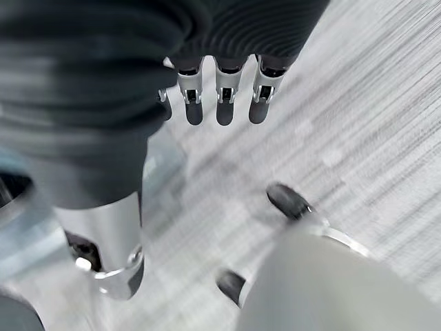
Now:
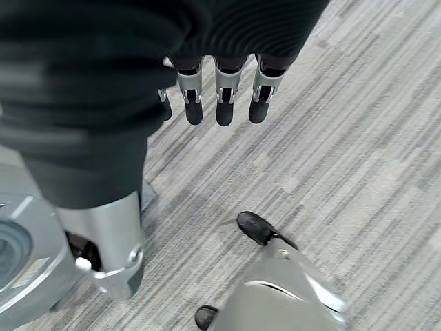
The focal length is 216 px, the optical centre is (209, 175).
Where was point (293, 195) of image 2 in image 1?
[335, 170]
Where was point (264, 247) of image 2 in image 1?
[294, 222]
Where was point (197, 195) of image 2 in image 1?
[227, 161]
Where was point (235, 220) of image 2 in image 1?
[265, 190]
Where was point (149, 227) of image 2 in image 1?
[175, 187]
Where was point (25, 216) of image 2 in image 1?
hidden
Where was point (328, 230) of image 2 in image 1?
[369, 212]
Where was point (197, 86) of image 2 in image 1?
on the gripper
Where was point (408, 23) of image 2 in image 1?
out of view
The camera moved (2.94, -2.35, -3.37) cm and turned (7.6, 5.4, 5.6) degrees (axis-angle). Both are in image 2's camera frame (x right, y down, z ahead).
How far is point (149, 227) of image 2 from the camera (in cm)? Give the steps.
Match in image 1: (175, 187)
Lens distortion: small
Without the rotation = (175, 187) rotated by (-7.6, -5.4, -5.6) degrees = (156, 221)
Shift in x = 156 − 149 = 7 px, too small to triangulate
Depth ≈ 66.4 cm
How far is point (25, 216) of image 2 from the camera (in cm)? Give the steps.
Match in image 1: hidden, so can't triangulate
Depth ≈ 36.3 cm
